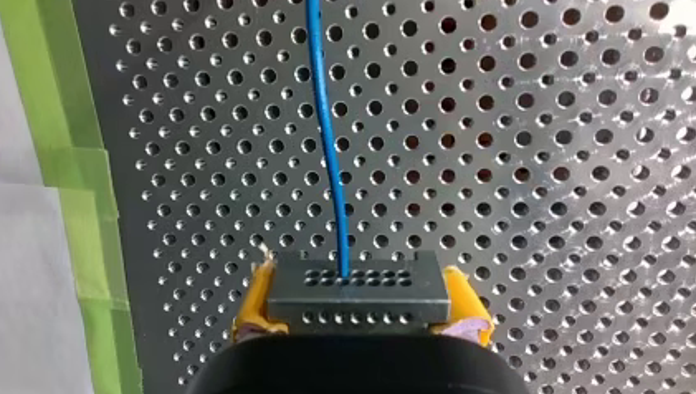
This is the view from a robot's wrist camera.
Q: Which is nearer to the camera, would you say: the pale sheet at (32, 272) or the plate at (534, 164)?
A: The plate.
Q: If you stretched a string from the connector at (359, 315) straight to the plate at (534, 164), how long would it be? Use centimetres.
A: 19.8 centimeters.
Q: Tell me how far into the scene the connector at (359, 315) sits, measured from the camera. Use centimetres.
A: 10.9 centimeters.
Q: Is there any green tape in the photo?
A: Yes, there is green tape along the left side.
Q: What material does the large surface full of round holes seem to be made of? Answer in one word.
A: Metal
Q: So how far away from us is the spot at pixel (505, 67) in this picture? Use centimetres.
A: 26.3 centimeters.
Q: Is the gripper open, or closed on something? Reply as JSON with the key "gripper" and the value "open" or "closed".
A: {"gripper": "closed"}
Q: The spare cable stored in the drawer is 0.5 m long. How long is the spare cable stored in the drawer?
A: 0.5 m long
